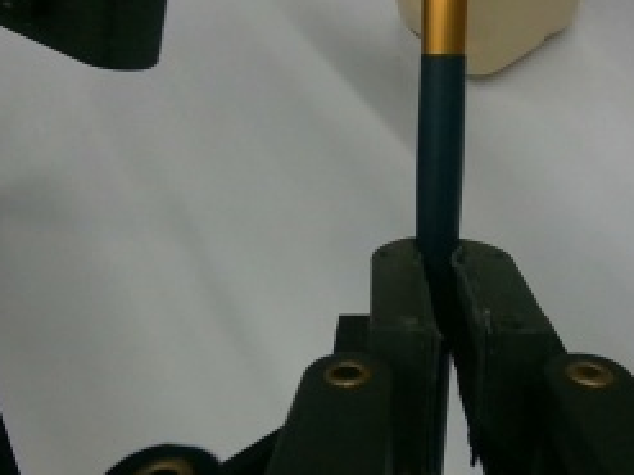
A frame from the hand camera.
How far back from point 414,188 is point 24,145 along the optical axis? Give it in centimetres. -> 8.7 centimetres
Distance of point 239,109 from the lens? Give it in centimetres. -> 33.1 centimetres
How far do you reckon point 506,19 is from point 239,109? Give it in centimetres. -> 15.5 centimetres
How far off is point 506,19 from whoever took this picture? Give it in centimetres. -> 25.7 centimetres
